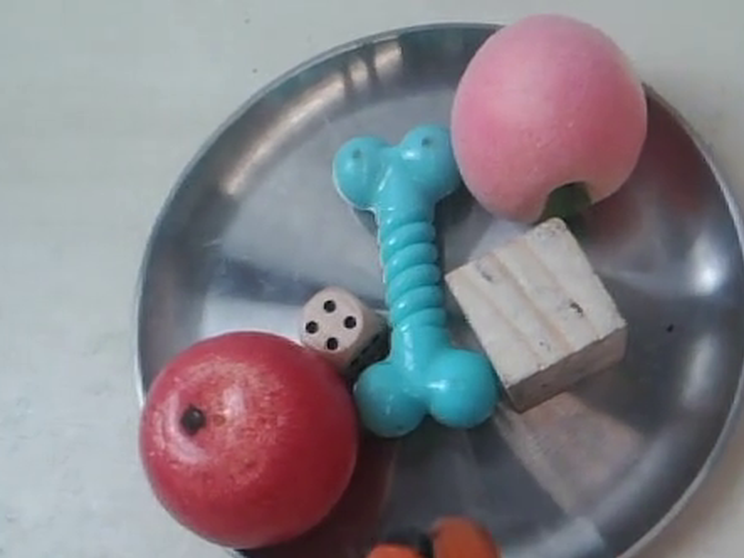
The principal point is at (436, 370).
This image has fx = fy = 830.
Estimate the camera-relative 3D coordinates of the white die. Units: cm. Axes: x right, y down, z forward.
(-3.9, -1.9, 33.1)

